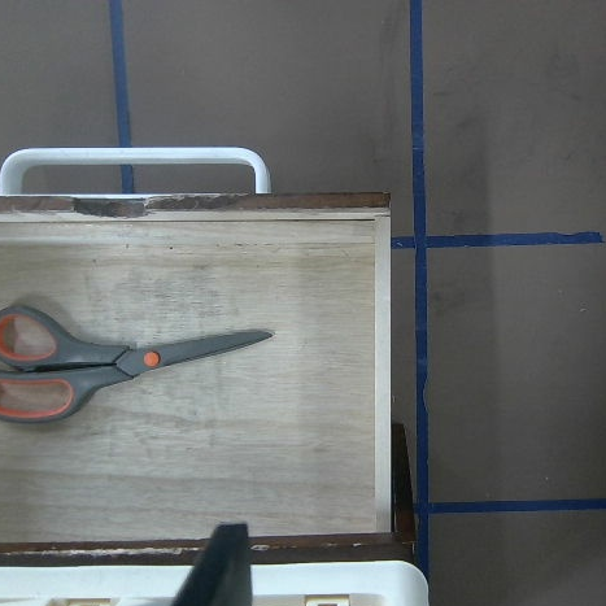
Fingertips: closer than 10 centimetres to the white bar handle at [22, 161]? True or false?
false
